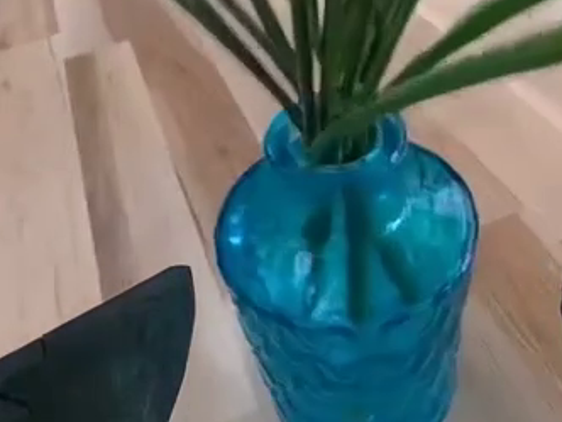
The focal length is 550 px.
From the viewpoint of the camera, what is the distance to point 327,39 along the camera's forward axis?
87mm

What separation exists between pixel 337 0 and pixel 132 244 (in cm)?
19.1

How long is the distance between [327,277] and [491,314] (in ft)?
0.357

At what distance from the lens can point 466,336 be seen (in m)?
0.193

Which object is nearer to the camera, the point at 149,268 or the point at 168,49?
the point at 149,268

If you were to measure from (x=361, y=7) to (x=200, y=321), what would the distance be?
160 mm

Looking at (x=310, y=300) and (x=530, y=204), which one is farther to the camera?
(x=530, y=204)

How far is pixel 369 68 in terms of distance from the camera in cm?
9.1

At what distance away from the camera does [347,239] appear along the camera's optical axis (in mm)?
114

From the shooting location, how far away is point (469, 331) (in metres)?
0.194

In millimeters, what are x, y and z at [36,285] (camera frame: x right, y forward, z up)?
(-102, 244, -31)

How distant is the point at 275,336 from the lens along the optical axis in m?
0.126

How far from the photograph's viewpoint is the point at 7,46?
401mm

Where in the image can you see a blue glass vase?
(347, 294)

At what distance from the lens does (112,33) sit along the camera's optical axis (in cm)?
39.3

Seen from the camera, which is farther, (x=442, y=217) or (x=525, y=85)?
(x=525, y=85)

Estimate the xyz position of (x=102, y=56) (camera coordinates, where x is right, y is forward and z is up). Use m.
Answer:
(-0.117, 0.372, 0.102)

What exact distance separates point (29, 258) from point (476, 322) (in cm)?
19.2
